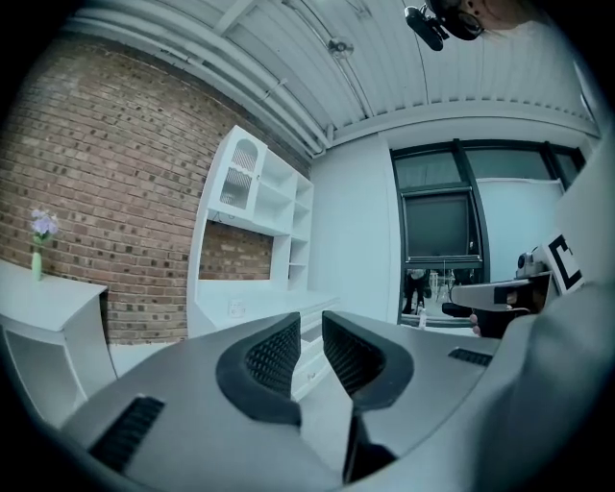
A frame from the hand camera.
The spot at (231, 284) is more remote from the camera than the desk at (253, 309) by 0.34 metres.
The spot at (300, 235) is more remote from the camera than the spot at (232, 296) by 0.49 metres.
The spot at (331, 152) is more remote from the camera than the spot at (358, 298) by 0.51 metres.
The distance of the spot at (342, 277) from the spot at (409, 316) is about 0.83 metres.
The estimated depth of the spot at (342, 277) from the camera is 1.46 metres.
